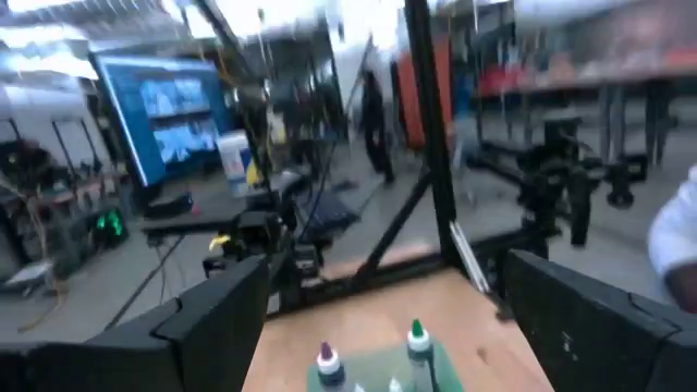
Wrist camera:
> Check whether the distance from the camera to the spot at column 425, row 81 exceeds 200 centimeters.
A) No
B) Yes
A
